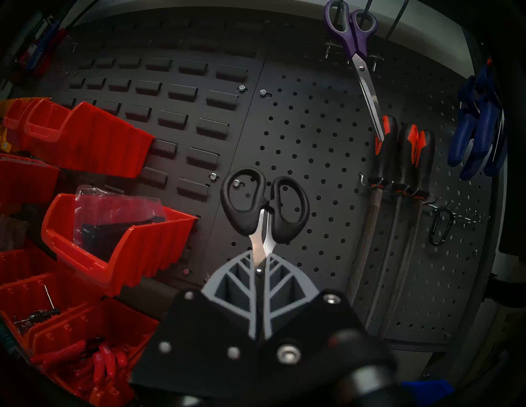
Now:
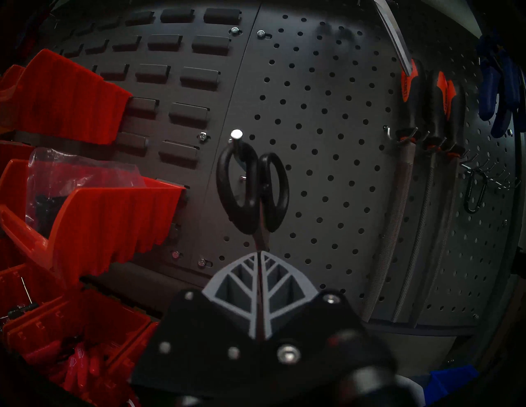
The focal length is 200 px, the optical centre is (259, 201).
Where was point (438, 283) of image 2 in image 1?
[406, 304]
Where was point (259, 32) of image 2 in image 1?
[261, 91]
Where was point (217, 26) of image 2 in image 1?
[227, 82]
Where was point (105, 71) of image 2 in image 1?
[130, 111]
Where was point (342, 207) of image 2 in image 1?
[322, 238]
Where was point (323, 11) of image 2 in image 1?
[316, 71]
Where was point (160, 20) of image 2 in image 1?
[178, 70]
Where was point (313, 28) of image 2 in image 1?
[306, 88]
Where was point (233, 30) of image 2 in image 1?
[241, 88]
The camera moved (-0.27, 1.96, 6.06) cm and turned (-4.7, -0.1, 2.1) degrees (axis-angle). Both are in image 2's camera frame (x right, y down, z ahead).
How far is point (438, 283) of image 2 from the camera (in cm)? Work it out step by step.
Same point in image 1: (406, 304)
Lens distortion: too large to triangulate
Depth by eye ≈ 21.9 cm
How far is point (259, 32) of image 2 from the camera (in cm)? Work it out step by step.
Same point in image 1: (261, 91)
Lens distortion: too large to triangulate
Depth by eye ≈ 23.1 cm
